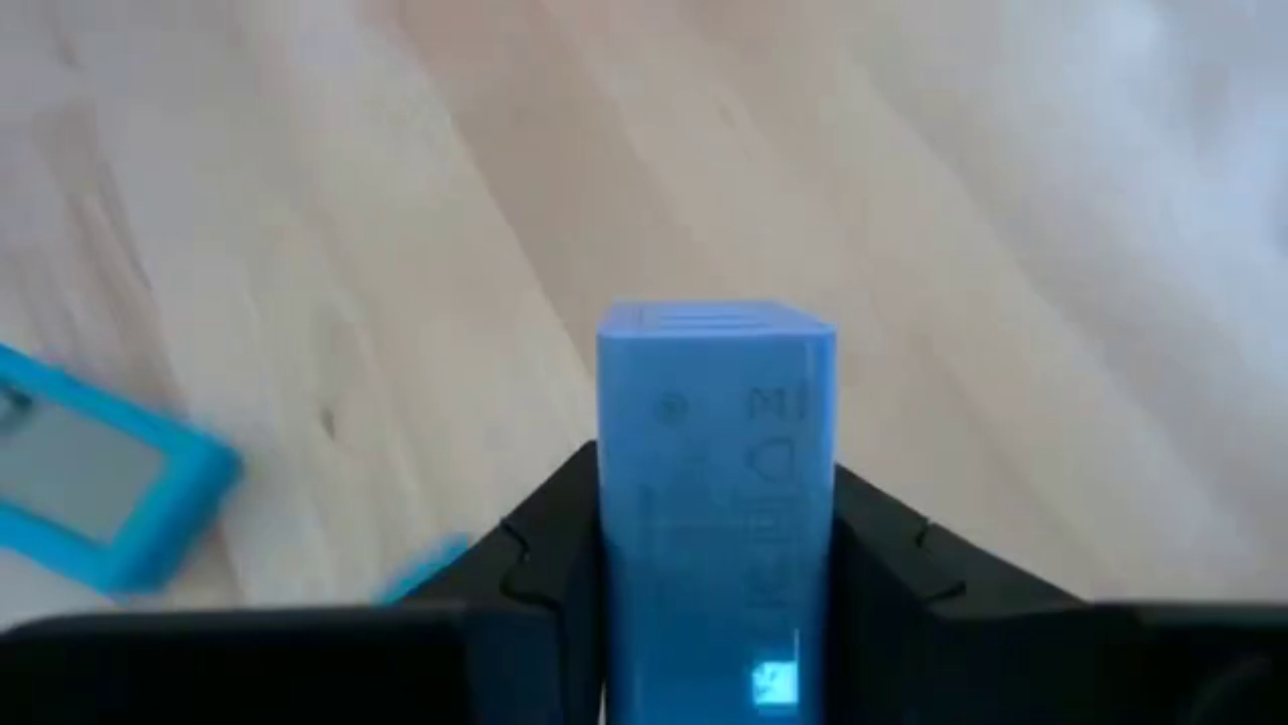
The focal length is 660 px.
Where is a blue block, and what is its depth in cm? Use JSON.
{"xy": [717, 369], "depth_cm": 7.0}
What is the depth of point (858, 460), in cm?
17.4
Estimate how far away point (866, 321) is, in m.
0.192
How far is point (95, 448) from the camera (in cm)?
14.4
